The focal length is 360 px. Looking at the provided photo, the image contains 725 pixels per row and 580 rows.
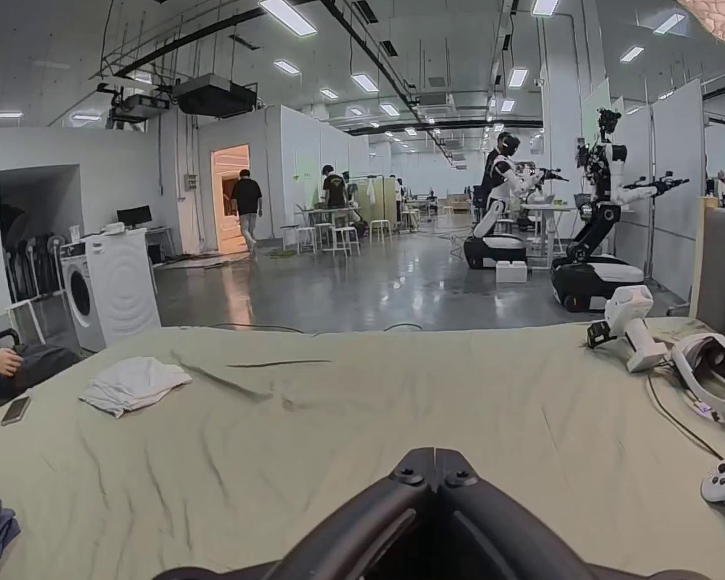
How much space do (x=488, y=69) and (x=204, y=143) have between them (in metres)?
6.39

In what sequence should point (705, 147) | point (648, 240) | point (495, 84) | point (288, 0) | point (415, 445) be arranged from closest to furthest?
point (415, 445), point (705, 147), point (648, 240), point (288, 0), point (495, 84)

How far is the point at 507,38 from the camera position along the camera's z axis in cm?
539.1

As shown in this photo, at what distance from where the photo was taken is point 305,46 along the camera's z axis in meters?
6.23

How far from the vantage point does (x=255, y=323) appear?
9.630ft

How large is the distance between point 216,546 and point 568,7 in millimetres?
7321

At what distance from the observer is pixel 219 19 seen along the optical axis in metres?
4.63

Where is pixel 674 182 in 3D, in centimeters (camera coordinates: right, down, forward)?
(209.5, -78.1, 173.5)

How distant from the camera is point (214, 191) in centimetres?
729.7

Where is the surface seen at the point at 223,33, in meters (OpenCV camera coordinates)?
(-2.972, -4.889, 5.593)

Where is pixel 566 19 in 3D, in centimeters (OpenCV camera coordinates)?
(317.3, -472.5, 425.6)

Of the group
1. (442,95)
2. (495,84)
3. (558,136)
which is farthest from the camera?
(442,95)

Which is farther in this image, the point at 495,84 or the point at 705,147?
the point at 495,84

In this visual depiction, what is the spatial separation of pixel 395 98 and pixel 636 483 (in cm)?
811.8

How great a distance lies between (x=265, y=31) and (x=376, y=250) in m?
4.88

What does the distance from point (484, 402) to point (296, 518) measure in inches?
15.18

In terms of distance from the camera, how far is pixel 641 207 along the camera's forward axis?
9.176ft

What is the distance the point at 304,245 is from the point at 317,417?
6.27 m

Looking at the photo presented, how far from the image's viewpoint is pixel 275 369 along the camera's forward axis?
0.85 meters

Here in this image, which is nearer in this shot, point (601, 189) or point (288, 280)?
point (601, 189)

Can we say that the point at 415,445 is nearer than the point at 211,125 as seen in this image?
Yes

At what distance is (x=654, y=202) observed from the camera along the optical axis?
2.50 meters

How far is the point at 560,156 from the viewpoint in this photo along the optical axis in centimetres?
492.3
